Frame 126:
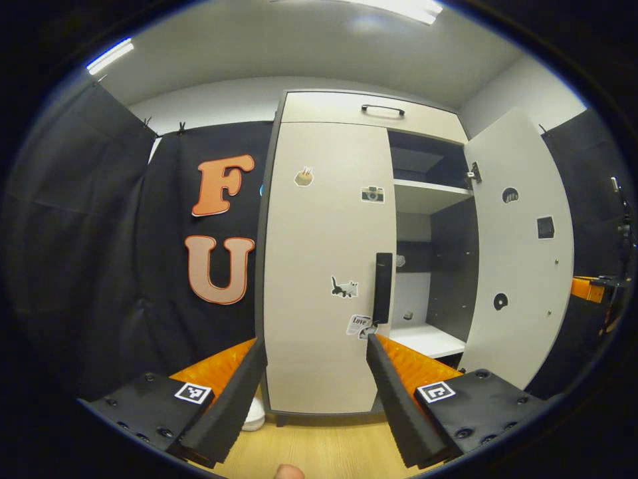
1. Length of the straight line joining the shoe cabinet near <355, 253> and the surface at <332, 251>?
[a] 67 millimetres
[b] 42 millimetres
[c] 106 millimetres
b
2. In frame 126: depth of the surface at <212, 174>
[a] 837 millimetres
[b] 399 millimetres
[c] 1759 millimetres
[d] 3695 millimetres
a
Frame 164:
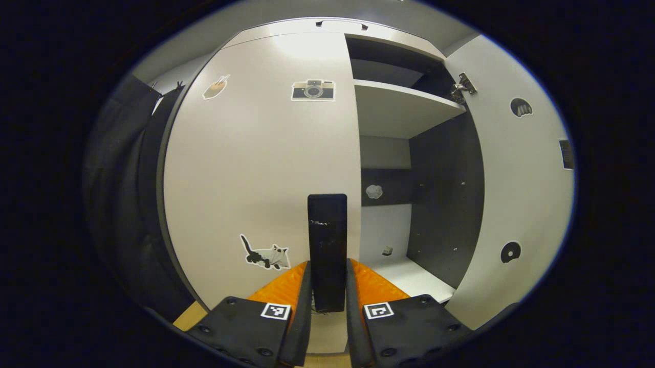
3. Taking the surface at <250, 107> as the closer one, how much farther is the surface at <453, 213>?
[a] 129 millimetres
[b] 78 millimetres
a
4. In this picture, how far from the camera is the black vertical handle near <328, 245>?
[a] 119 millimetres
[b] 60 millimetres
a
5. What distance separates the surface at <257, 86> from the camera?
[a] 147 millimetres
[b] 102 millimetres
a
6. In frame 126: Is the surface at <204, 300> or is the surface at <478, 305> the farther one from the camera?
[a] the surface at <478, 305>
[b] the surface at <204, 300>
b
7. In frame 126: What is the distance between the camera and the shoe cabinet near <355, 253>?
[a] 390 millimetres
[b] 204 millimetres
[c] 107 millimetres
a
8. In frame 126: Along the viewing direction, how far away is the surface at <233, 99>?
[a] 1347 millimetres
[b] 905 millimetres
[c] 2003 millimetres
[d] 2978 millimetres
a
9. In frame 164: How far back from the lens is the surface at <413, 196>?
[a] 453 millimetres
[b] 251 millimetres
a
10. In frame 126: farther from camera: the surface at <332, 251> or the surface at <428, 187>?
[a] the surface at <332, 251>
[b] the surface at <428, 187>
b
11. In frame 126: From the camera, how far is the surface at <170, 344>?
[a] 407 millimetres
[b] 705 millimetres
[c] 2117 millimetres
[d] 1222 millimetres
b
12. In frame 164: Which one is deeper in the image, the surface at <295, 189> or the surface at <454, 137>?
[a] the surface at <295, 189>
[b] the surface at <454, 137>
b
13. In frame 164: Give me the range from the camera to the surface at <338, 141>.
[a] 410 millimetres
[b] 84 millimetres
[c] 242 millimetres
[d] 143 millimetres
d
